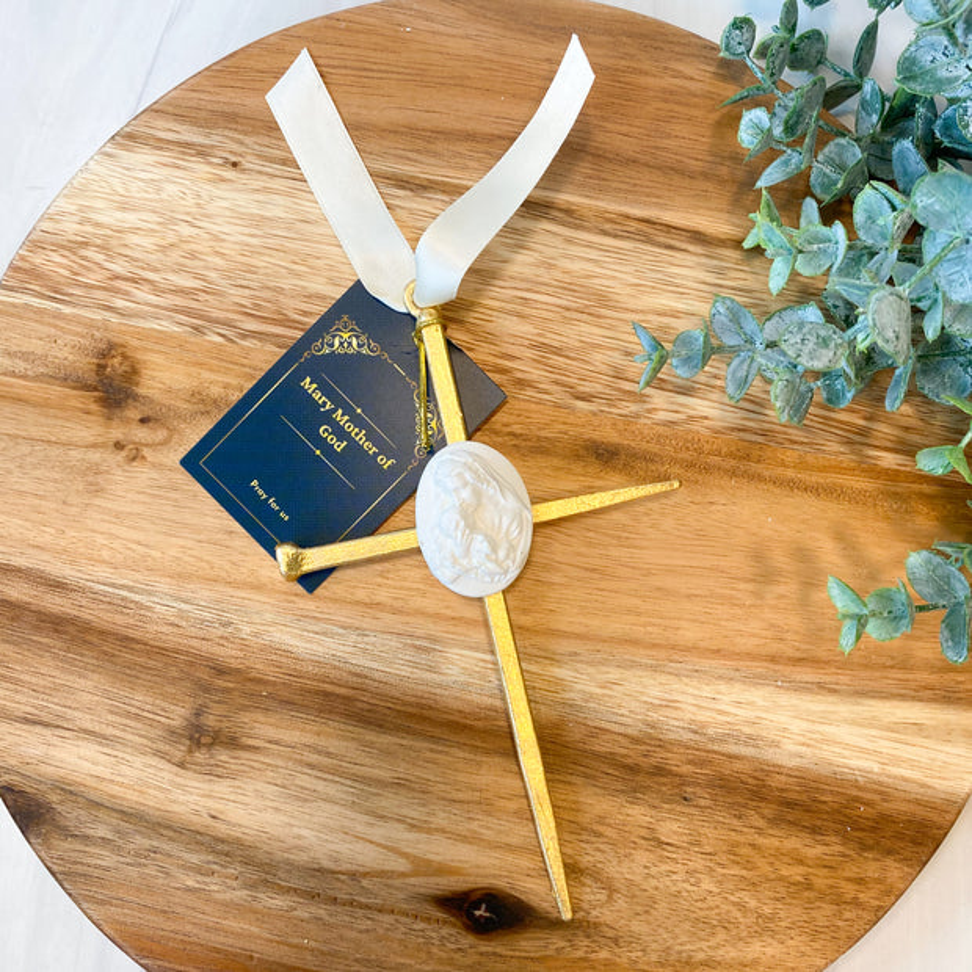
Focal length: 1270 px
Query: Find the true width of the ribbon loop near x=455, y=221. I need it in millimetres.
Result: 76 mm
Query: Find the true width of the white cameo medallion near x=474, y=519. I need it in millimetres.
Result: 30 mm
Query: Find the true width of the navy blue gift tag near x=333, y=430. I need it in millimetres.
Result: 51 mm
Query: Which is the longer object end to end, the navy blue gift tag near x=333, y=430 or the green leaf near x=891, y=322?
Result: The navy blue gift tag
